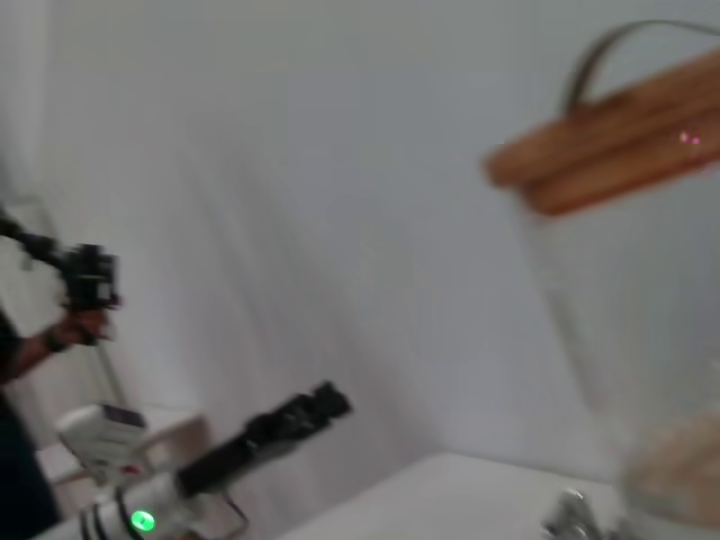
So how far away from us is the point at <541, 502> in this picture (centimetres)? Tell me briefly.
The scene depth at the point at <541, 502> is 75.4 centimeters.

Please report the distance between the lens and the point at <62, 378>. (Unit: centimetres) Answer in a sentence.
The distance from the camera to the point at <62, 378> is 295.2 centimeters.

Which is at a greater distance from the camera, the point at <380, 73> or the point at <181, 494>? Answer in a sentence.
Comparing the point at <380, 73> with the point at <181, 494>, the object at greater depth is the point at <380, 73>.

